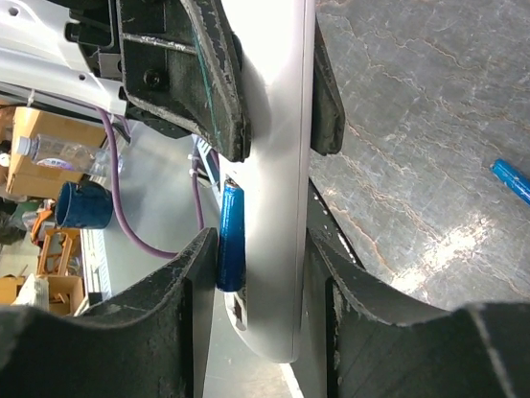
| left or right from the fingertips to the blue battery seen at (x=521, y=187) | right |
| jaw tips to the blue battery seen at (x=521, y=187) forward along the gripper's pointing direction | 6 cm |
